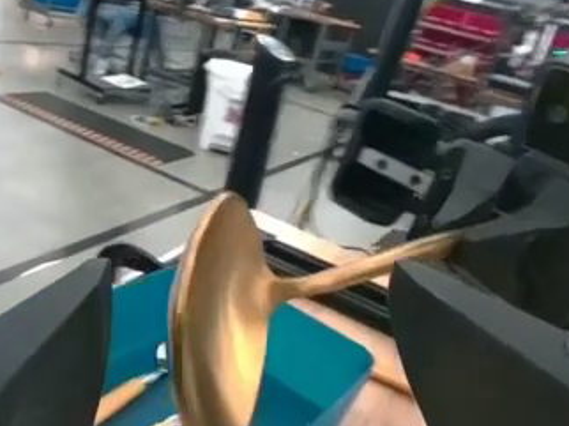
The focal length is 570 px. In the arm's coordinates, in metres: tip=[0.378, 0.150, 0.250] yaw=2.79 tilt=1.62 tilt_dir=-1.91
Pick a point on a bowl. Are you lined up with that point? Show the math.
Bowl: pixel (223, 324)
Where the gripper would land, going straight down: (238, 334)
Gap right in the image ≈ -0.004 m
Gap up in the image ≈ 0.001 m
Image right, in the arm's axes = (cos(yaw), sin(yaw)) = (cos(2.79), sin(2.79)) = (-0.939, 0.344)
Image up, in the arm's axes = (-sin(yaw), cos(yaw)) = (-0.344, -0.939)
Move = gap right × image right + gap up × image up = -0.004 × (-0.939, 0.344) + 0.001 × (-0.344, -0.939) = (0.003, -0.002) m
New position = tip + move = (0.378, 0.150) + (0.003, -0.002) = (0.381, 0.148) m
Length of the move = √(0.003² + (-0.002)²) = 0.004 m
Lined up (within 0.02 m)? 0.004 < 0.02, so yes
